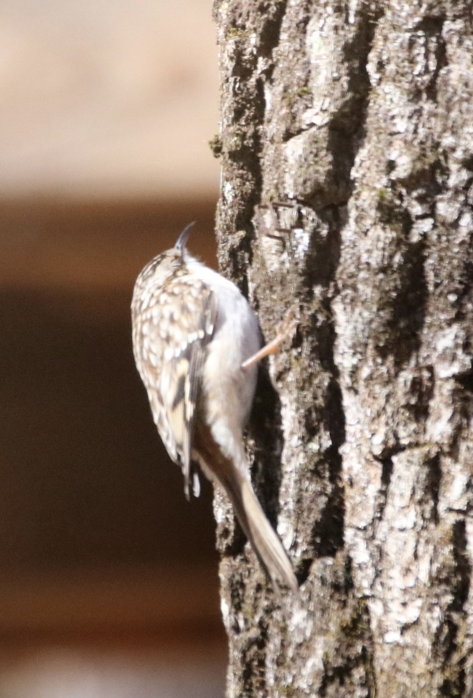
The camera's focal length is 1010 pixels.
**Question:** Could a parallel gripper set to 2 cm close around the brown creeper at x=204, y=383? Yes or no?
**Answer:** no

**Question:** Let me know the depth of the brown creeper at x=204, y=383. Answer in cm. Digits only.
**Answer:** 32.4

